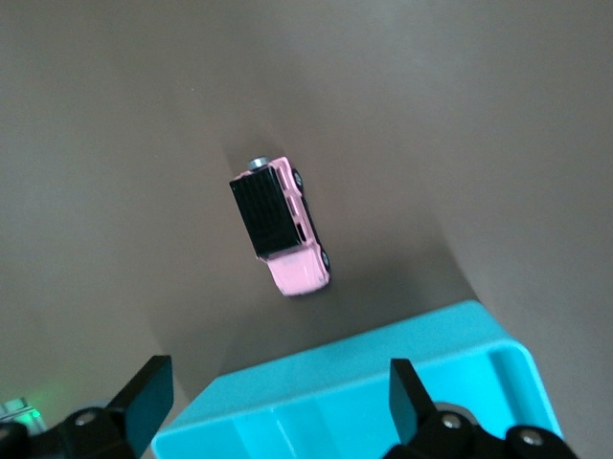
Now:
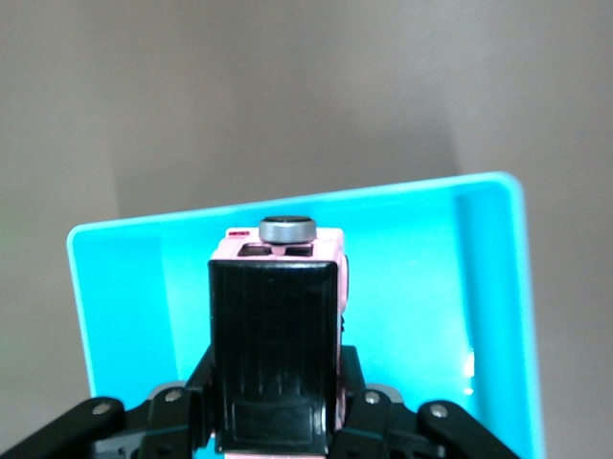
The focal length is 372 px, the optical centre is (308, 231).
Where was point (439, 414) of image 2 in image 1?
on the gripper
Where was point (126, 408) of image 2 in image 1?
out of view
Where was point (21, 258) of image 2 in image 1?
hidden
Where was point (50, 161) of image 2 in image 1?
[98, 339]
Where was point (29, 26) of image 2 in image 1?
[43, 231]
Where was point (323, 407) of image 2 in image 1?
moved
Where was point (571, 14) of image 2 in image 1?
[526, 121]
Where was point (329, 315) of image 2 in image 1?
moved
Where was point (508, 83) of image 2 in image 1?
[486, 191]
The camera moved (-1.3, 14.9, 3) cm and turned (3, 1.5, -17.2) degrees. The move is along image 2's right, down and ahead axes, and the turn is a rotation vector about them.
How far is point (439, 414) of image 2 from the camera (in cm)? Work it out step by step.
Same point in image 1: it moves with the camera, so can't triangulate
Estimated depth: about 10.4 cm
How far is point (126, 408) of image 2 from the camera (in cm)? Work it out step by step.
Same point in image 1: out of view, so can't triangulate
Estimated depth: about 32.2 cm
